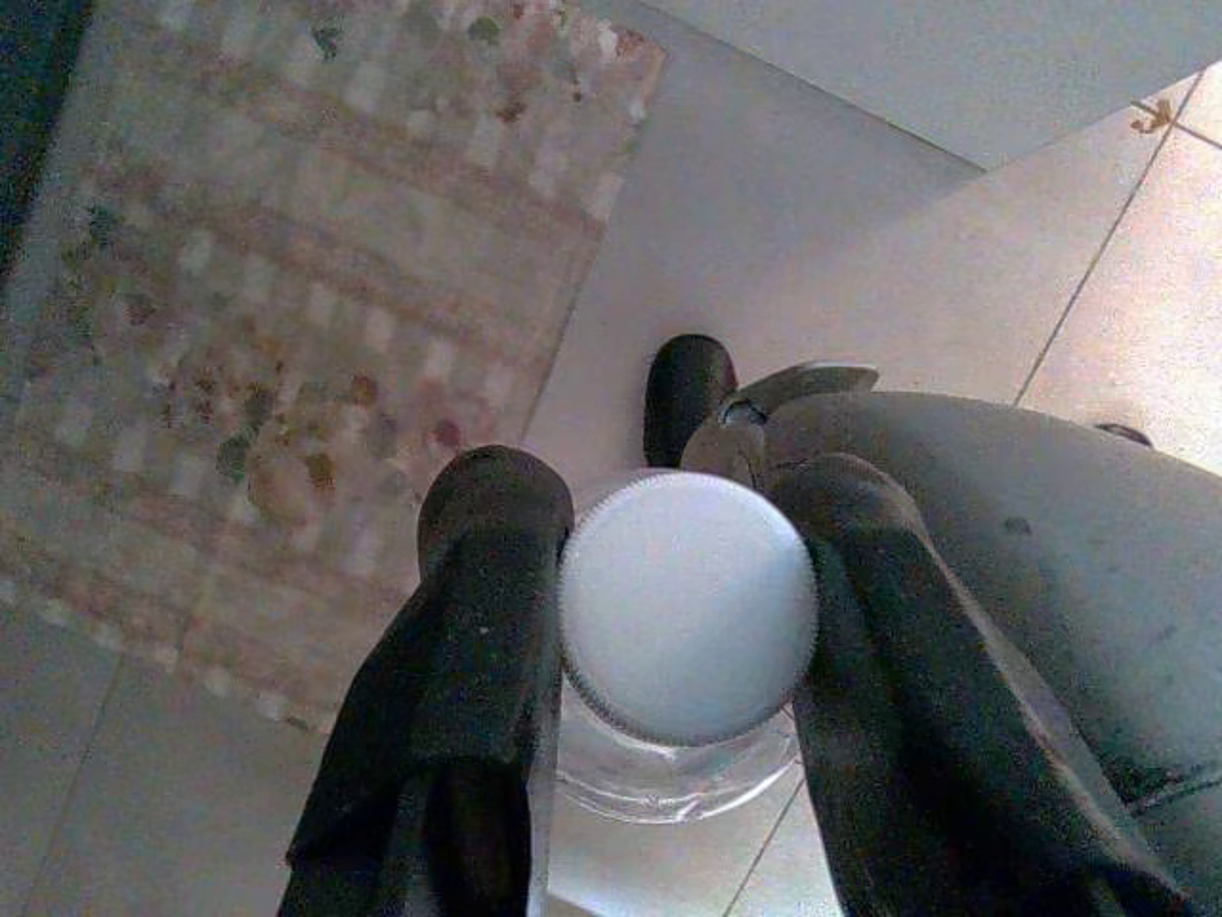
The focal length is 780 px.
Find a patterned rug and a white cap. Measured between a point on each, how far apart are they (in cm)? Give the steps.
Patterned rug: pixel (340, 205), depth ≈ 59.8 cm
White cap: pixel (690, 616), depth ≈ 7.8 cm
Gap in the image plane ≈ 30.4 cm
Depth gap = 59.8 − 7.8 = 52.0 cm
Distance = √(gap in the image plane² + depth gap²) = √(30.4² + 52.0²) = 60.2 cm
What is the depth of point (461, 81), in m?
0.579
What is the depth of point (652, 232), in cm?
59.7
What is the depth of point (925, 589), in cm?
6.9
